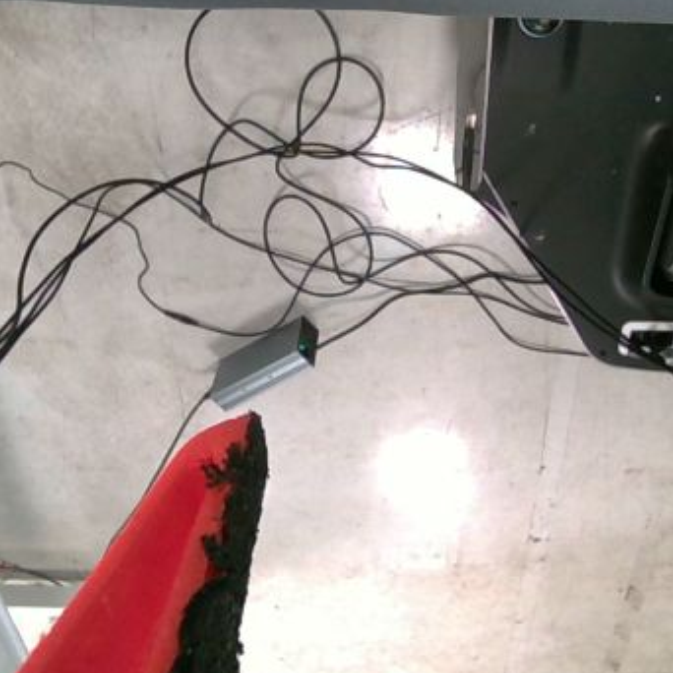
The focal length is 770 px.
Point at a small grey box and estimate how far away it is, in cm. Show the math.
Pixel: (262, 365)
Opposite edges: (209, 393), (317, 333)
Span in pixels = √((317 − 209)² + (393 − 333)²) = 124 px
True span ≈ 22.6 cm
Distance from the camera = focal length × true span ÷ span in pixels = 770 × 22.6 ÷ 124 = 140.3 cm
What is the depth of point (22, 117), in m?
1.168
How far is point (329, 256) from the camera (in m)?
1.325
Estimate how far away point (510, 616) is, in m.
2.007
